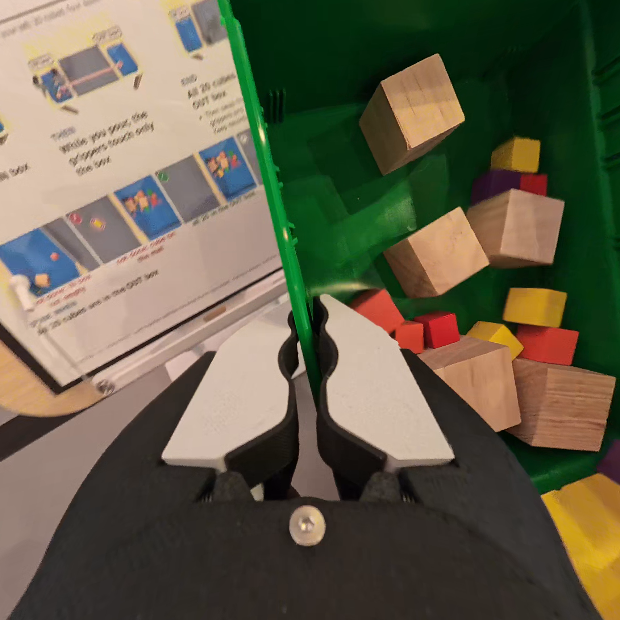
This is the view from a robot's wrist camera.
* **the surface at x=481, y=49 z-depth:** 18 centimetres
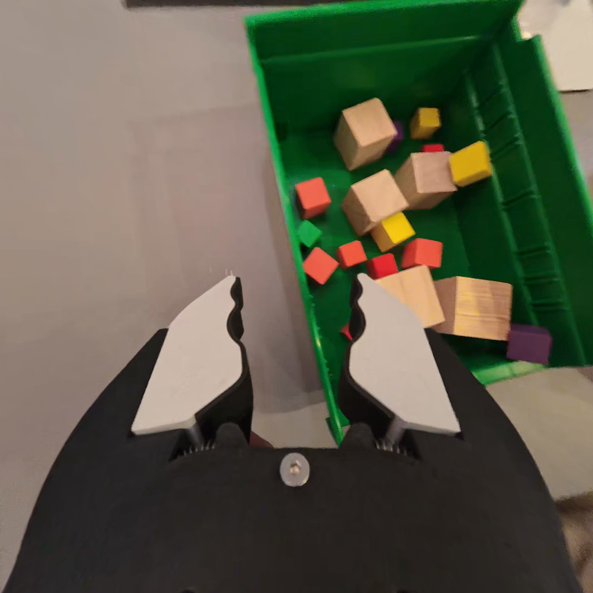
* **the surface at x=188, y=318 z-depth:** 9 centimetres
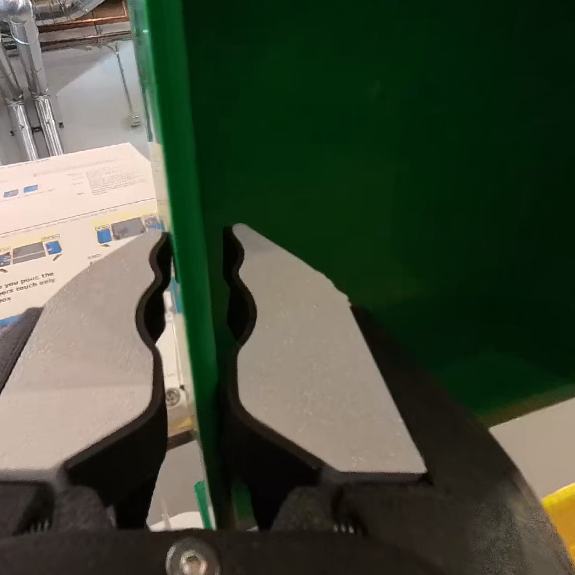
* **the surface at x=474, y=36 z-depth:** 18 centimetres
